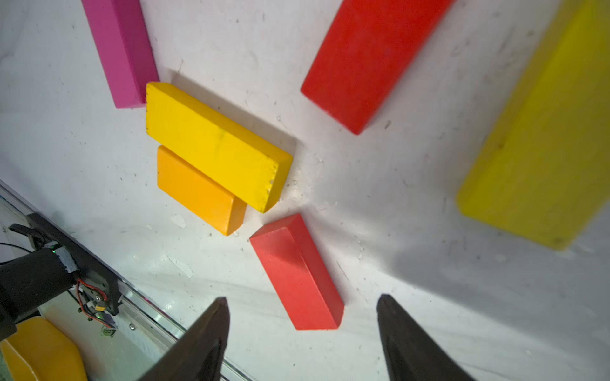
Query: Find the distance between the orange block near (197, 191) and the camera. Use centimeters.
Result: 12.7 cm
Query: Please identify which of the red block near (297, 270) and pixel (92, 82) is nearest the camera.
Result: the red block near (297, 270)
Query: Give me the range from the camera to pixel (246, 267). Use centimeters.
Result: 15.5 cm
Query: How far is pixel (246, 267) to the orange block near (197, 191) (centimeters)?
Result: 6.3 cm
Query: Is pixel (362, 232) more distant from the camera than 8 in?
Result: no
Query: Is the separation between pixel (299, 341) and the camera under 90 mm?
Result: no
